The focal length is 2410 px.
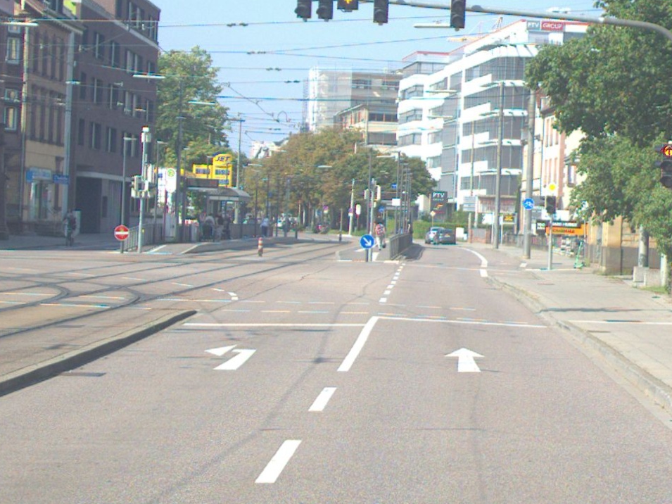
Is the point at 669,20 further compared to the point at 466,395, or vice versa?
the point at 669,20

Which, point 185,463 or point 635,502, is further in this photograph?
point 185,463

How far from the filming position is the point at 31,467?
630 inches

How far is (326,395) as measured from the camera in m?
22.9

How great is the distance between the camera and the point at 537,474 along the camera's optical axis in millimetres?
15626

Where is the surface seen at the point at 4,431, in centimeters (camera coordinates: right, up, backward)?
(-254, -137, -1856)

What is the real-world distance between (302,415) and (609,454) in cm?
406

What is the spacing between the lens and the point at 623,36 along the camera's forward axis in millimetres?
54368

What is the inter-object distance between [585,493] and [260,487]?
1.98 m

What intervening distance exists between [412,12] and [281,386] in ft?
67.1

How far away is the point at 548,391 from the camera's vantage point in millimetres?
23322

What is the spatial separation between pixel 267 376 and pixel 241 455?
8704 millimetres

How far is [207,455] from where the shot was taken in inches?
658

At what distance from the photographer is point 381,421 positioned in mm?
19688

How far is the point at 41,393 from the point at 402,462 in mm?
7224

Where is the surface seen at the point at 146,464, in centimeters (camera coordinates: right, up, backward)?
(-127, -141, -1611)

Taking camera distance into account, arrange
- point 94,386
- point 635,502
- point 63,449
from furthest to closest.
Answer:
point 94,386 > point 63,449 > point 635,502

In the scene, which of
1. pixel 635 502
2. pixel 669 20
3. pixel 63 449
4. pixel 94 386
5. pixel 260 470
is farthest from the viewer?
pixel 669 20

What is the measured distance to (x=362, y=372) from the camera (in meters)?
26.5

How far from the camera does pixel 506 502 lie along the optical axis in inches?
548

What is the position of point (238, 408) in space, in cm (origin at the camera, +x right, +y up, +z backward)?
(-86, -137, -2125)

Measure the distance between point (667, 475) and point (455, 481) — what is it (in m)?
1.47

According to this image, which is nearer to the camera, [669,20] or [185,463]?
[185,463]
